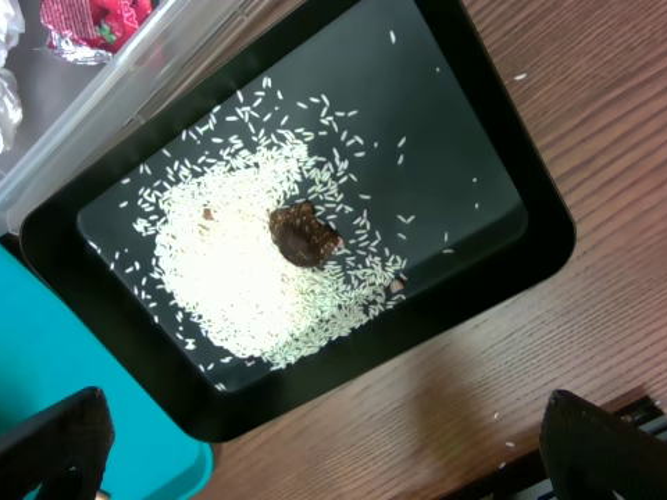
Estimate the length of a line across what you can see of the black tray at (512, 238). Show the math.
Real size ≈ 19.7 cm
Edge pixels: (214, 74), (368, 368)
Apparent size = √((368 − 214)² + (368 − 74)²) = 332 px
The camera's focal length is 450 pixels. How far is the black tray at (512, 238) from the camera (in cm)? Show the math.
Distance = focal length × real size / apparent size = 450 × 19.7 / 332 = 26.7 cm
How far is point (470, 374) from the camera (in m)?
0.319
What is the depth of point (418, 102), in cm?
25.4
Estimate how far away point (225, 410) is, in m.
0.323
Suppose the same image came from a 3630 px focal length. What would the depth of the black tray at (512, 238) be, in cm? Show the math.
Distance = focal length × real size / apparent size = 3630 × 19.7 / 332 = 215.4 cm
